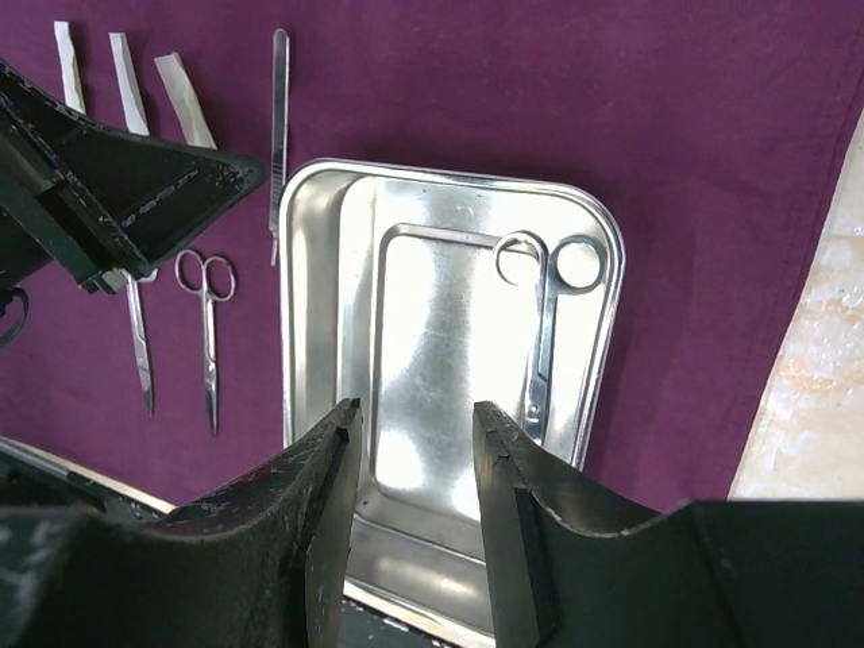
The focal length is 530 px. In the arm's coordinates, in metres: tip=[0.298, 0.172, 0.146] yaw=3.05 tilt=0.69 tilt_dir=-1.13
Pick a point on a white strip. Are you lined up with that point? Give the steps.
White strip: pixel (178, 87)
Where the gripper would land if lowered vertically: (523, 301)
Gap right in the image ≈ -0.200 m
Gap up in the image ≈ 0.106 m
Image right, in the arm's axes = (cos(yaw), sin(yaw)) = (cos(3.05), sin(3.05)) = (-0.996, 0.091)
Image up, in the arm's axes = (-sin(yaw), cos(yaw)) = (-0.091, -0.996)
Move = gap right * image right + gap up * image up = -0.200 * (-0.996, 0.091) + 0.106 * (-0.091, -0.996) = (0.190, -0.124) m
New position = tip + move = (0.298, 0.172) + (0.190, -0.124) = (0.488, 0.048) m
Length of the move = sqrt(0.190^2 + (-0.124)^2) = 0.227 m
Lined up (within 0.02 m)? 0.227 >= 0.02, so no
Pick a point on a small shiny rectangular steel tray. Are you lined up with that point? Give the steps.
Small shiny rectangular steel tray: pixel (402, 317)
Where the gripper would land if lowered vertically: (523, 301)
Gap right in the image ≈ -0.067 m
Gap up in the image ≈ -0.017 m
Image right, in the arm's axes = (cos(yaw), sin(yaw)) = (cos(3.05), sin(3.05)) = (-0.996, 0.091)
Image up, in the arm's axes = (-sin(yaw), cos(yaw)) = (-0.091, -0.996)
Move = gap right * image right + gap up * image up = -0.067 * (-0.996, 0.091) + (-0.017) * (-0.091, -0.996) = (0.068, 0.011) m
New position = tip + move = (0.298, 0.172) + (0.068, 0.011) = (0.366, 0.183) m
Length of the move = sqrt(0.068^2 + 0.011^2) = 0.069 m
Lined up (within 0.02 m)? 0.069 >= 0.02, so no
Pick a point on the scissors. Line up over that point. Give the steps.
Scissors: pixel (205, 290)
Where the gripper would land if lowered vertically: (523, 301)
Gap right in the image ≈ -0.209 m
Gap up in the image ≈ -0.014 m, after correcting for the viewing angle (in raw pixels, the point is above the landing spot)
Image right, in the arm's axes = (cos(yaw), sin(yaw)) = (cos(3.05), sin(3.05)) = (-0.996, 0.091)
Image up, in the arm's axes = (-sin(yaw), cos(yaw)) = (-0.091, -0.996)
Move = gap right * image right + gap up * image up = -0.209 * (-0.996, 0.091) + (-0.014) * (-0.091, -0.996) = (0.209, -0.005) m
New position = tip + move = (0.298, 0.172) + (0.209, -0.005) = (0.507, 0.167) m
Length of the move = sqrt(0.209^2 + (-0.005)^2) = 0.209 m
Lined up to begin with (within 0.02 m)? 0.209 >= 0.02, so no
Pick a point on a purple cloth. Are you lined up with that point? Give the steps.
Purple cloth: pixel (704, 118)
Where the gripper would land if lowered vertically: (523, 301)
Gap right in the image ≈ 0.071 m
Gap up in the image ≈ 0.084 m
Image right, in the arm's axes = (cos(yaw), sin(yaw)) = (cos(3.05), sin(3.05)) = (-0.996, 0.091)
Image up, in the arm's axes = (-sin(yaw), cos(yaw)) = (-0.091, -0.996)
Move = gap right * image right + gap up * image up = 0.071 * (-0.996, 0.091) + 0.084 * (-0.091, -0.996) = (-0.078, -0.077) m
New position = tip + move = (0.298, 0.172) + (-0.078, -0.077) = (0.220, 0.095) m
Length of the move = sqrt((-0.078)^2 + (-0.077)^2) = 0.110 m
Lined up (within 0.02 m)? 0.110 >= 0.02, so no
